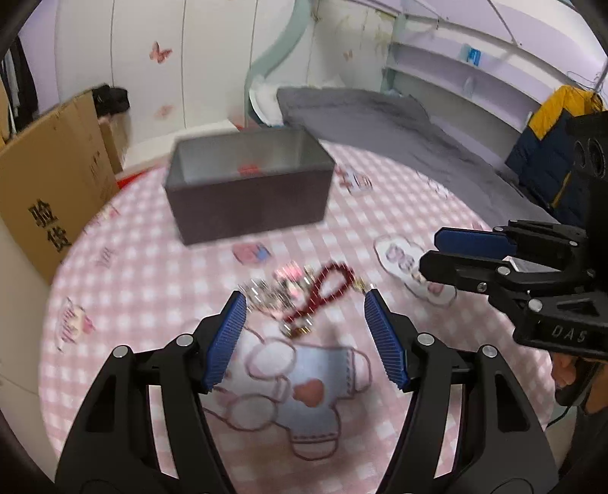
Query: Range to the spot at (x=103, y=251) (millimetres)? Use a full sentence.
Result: The distance between the lens and the spot at (x=103, y=251) is 173 mm.
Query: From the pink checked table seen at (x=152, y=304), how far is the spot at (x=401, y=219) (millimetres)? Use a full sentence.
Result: The estimated distance from the spot at (x=401, y=219) to the pink checked table seen at (x=152, y=304) is 263 mm.
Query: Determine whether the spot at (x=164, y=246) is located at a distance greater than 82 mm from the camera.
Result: Yes
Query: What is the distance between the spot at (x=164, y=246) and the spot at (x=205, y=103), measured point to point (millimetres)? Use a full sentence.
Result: The segment joining the spot at (x=164, y=246) and the spot at (x=205, y=103) has a length of 1246 mm.
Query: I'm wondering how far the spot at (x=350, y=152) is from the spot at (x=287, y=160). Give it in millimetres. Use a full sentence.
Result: A string stretched from the spot at (x=287, y=160) to the spot at (x=350, y=152) would measure 137 mm.
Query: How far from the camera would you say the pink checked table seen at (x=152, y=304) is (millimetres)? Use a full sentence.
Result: From where the picture was taken, the pink checked table seen at (x=152, y=304) is about 151 mm away.
